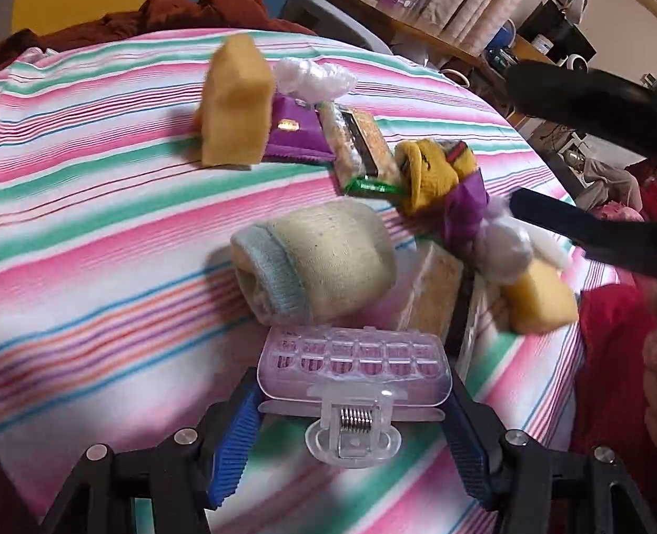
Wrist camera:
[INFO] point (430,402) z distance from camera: 4 inches.
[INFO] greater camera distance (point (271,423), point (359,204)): Point (359,204).
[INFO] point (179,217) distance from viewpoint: 6 inches.
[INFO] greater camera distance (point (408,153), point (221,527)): Point (408,153).
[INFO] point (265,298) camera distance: 5 inches.
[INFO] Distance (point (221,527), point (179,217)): 6 inches.
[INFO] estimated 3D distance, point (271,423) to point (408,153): 8 inches.
